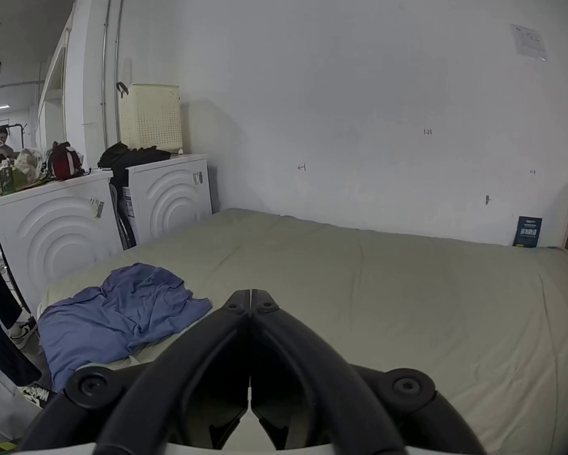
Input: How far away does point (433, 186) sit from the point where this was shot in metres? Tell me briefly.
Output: Close to 0.927 m.
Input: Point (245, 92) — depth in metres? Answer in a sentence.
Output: It's roughly 1.195 m from the lens.
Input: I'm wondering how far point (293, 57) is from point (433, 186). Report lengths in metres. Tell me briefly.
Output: About 0.964 m, straight-line.
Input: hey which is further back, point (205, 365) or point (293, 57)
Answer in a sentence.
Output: It's point (293, 57).
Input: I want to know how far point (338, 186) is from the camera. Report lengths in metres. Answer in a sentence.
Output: I'd say 1.146 m.
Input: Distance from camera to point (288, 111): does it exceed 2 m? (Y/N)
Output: N.
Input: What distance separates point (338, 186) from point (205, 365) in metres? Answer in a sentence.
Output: I'd say 1.153 m.
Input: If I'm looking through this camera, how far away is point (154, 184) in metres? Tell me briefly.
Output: Close to 1.020 m.
